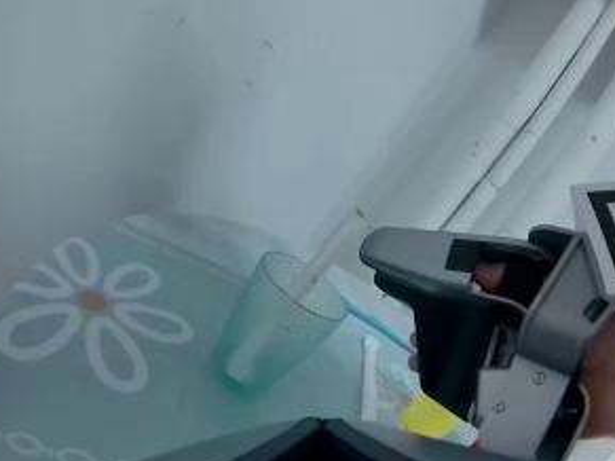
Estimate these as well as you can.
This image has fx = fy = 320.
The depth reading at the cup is 0.209 m.
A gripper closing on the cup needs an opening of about 0.064 m.
